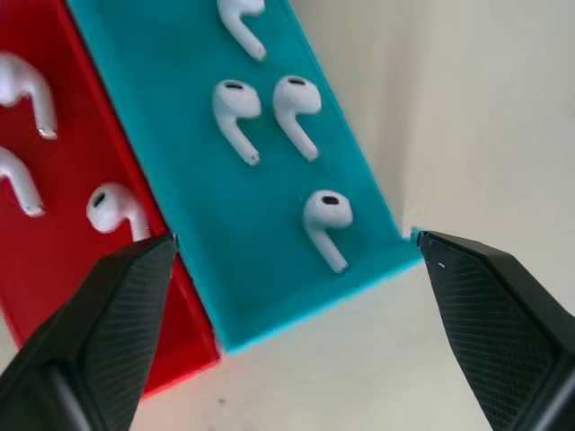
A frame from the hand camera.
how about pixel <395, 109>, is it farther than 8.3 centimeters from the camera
Yes.

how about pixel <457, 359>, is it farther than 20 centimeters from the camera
No.

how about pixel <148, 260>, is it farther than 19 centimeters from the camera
No.

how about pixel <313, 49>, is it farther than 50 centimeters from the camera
No.

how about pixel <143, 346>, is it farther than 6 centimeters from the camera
Yes.

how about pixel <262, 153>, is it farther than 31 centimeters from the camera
No.

